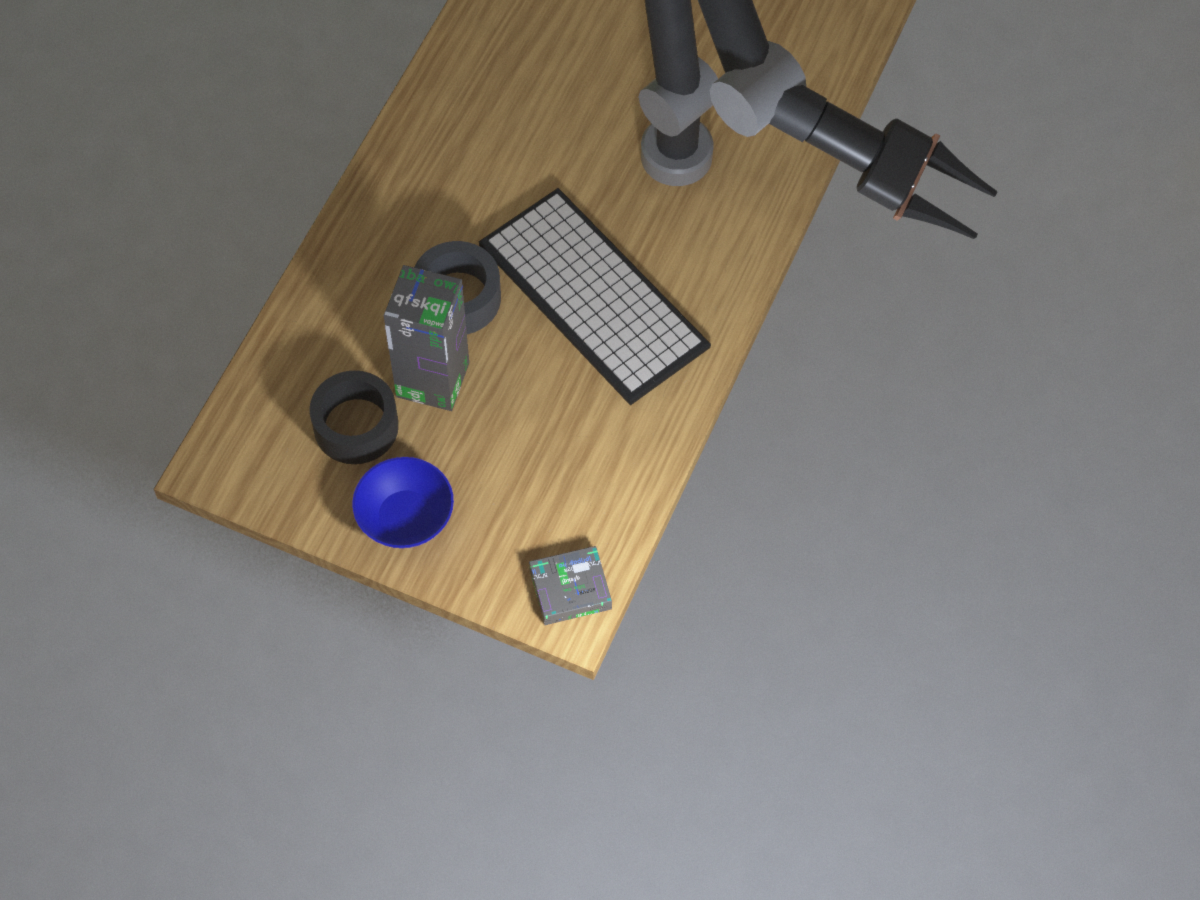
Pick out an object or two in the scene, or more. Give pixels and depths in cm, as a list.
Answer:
- keyboard [595,296]: 273.7 cm

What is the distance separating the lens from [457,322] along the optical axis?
8.441 feet

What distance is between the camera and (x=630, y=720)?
321.8 centimetres

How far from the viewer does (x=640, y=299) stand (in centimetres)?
273.6

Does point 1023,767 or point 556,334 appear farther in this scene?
point 1023,767

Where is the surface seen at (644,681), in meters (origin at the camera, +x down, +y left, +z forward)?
(0.344, -0.066, 3.246)

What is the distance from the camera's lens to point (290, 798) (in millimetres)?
3159

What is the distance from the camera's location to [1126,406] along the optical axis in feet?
11.376

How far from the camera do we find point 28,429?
11.270ft

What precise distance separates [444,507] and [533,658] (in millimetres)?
716

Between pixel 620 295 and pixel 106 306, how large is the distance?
115.2 centimetres

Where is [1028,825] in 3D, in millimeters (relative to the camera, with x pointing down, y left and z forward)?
(541, -617, 3148)

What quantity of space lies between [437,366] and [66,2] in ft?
5.253

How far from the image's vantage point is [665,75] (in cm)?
267.1

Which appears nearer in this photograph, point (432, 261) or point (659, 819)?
point (432, 261)

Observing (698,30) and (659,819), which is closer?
(698,30)

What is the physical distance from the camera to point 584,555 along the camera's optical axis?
2559 mm

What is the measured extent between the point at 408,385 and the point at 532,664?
2.429 ft
